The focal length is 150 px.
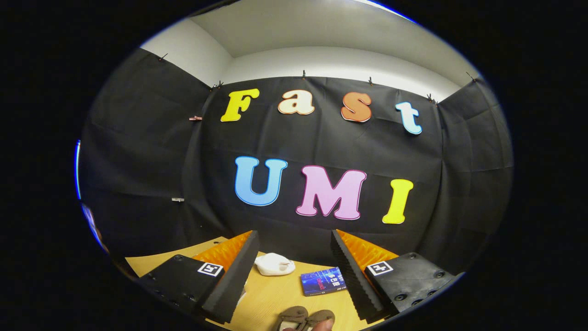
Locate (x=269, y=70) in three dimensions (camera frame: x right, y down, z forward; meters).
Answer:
(-0.248, -1.017, 1.022)

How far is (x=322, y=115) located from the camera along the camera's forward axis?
32.53 inches

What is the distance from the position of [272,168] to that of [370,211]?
0.618 metres

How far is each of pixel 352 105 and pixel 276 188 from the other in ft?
2.398

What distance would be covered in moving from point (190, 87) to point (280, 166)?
1.185 metres

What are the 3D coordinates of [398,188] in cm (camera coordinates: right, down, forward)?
(56.8, 11.1, 71.0)

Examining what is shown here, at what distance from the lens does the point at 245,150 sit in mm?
916

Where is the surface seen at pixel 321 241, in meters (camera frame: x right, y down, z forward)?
(0.131, 0.452, 0.759)

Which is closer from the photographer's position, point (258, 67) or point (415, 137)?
point (415, 137)

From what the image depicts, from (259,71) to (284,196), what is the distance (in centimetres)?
124.6

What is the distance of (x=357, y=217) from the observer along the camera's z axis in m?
0.742

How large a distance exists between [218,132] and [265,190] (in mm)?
631

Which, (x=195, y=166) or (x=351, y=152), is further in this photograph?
(x=195, y=166)

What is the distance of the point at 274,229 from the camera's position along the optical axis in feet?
2.701

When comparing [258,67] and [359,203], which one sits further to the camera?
[258,67]

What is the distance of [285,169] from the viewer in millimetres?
845

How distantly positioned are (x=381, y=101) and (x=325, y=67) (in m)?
0.563

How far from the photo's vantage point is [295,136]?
852 millimetres

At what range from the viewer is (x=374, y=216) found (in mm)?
724

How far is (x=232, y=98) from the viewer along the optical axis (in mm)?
1005

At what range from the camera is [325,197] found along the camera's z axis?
785mm
